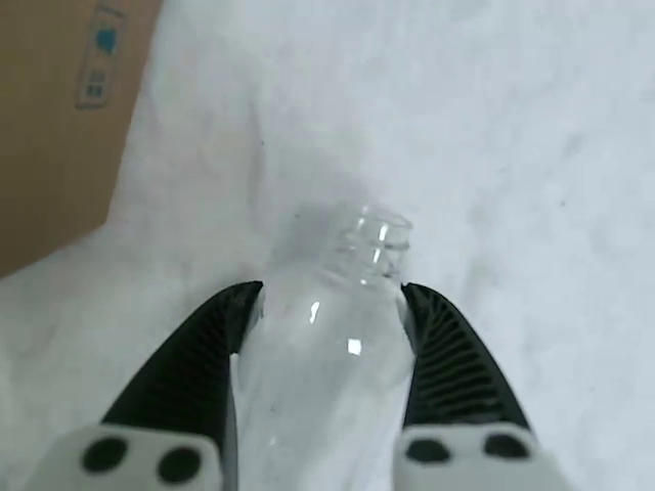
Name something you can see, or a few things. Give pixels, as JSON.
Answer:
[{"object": "clear bottle", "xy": [343, 352]}]

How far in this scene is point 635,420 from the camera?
0.156 m

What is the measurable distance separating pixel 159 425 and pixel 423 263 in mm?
88

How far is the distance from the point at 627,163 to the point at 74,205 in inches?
5.95

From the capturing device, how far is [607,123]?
0.435 feet

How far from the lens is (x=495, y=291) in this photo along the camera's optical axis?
14.5 centimetres

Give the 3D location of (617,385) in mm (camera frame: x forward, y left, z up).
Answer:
(152, -92, -46)

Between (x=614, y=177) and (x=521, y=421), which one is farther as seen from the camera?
(x=614, y=177)

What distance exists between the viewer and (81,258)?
0.142 meters

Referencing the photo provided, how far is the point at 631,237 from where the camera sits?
0.462ft

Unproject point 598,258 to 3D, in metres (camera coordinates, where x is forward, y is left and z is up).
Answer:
(0.142, -0.080, -0.004)

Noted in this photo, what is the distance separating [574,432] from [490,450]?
0.334ft

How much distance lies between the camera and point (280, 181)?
0.450ft

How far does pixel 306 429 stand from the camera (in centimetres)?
15.6

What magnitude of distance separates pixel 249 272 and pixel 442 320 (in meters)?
0.061

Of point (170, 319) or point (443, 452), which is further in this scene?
point (170, 319)

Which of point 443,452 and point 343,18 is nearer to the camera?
point 443,452

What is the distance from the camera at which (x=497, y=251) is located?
0.142 meters
